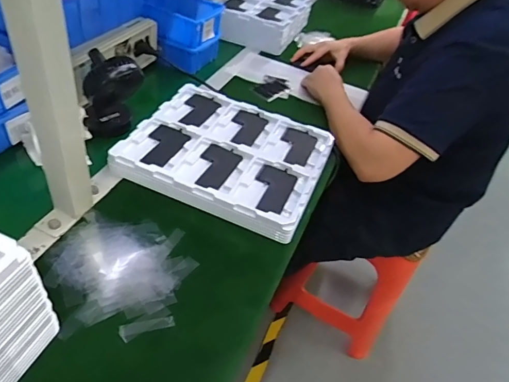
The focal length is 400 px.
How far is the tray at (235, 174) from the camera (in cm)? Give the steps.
Edge pixels: (110, 148), (298, 225)
Physical size ≈ 34.8 cm
Size in the image = √((298 − 110)² + (225 − 148)²) = 203 px
Distance = focal length × physical size ÷ size in the image = 400 × 34.8 ÷ 203 = 68.6 cm
